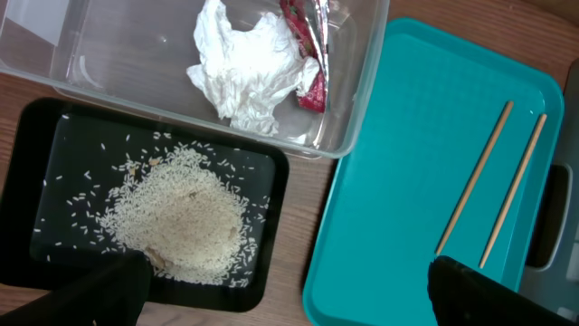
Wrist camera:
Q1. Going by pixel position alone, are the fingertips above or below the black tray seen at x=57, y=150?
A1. In the photo, the fingertips are below the black tray seen at x=57, y=150.

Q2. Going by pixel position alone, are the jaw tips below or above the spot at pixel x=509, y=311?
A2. In the picture, the jaw tips are above the spot at pixel x=509, y=311.

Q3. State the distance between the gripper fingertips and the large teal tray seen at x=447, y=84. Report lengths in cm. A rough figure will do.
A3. Approximately 40 cm.

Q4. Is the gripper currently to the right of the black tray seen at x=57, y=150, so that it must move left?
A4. yes

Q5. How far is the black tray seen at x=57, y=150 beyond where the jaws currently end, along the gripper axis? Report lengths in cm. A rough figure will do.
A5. 22 cm more.

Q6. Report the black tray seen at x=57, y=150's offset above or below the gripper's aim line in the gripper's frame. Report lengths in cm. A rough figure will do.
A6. Move the gripper 6 cm down.

